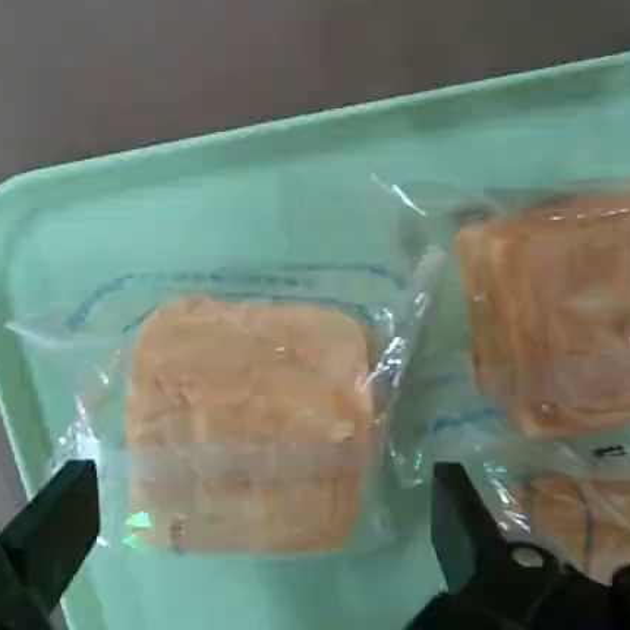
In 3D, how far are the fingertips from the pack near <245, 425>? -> 20mm
